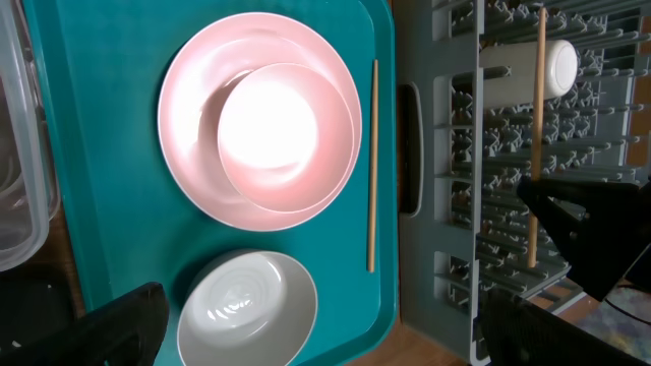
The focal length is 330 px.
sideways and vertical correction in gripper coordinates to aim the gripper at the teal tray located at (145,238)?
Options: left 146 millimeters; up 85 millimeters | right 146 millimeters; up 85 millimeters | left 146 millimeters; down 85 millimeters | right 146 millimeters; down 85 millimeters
left 146 millimeters; down 85 millimeters
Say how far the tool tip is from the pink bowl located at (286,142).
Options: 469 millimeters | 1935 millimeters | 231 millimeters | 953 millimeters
231 millimeters
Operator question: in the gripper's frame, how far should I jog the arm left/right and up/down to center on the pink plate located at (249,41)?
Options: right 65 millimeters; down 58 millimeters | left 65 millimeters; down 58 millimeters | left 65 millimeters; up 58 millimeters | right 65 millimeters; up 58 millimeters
left 65 millimeters; up 58 millimeters
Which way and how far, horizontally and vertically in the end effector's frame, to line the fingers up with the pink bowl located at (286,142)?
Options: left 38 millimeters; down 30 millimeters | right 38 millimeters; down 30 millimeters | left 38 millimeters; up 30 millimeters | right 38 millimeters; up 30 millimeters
left 38 millimeters; down 30 millimeters
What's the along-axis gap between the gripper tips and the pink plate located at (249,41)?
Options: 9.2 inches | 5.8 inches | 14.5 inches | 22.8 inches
9.2 inches
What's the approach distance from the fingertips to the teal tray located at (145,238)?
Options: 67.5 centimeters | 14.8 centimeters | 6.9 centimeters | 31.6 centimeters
14.8 centimeters
